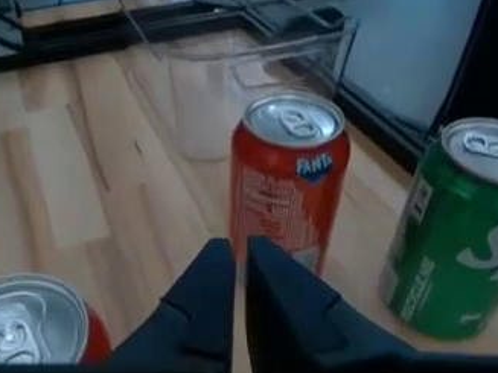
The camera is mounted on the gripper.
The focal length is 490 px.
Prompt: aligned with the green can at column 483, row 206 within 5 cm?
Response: no

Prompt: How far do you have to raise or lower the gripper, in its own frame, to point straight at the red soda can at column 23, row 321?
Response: 5.4 cm down

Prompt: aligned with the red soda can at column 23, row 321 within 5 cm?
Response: no

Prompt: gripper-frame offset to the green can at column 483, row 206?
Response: 13.1 cm right; 3.8 cm down; 11.1 cm forward

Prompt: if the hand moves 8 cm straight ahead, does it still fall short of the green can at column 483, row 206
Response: yes

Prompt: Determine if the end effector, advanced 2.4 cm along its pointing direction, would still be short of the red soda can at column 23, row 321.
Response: yes

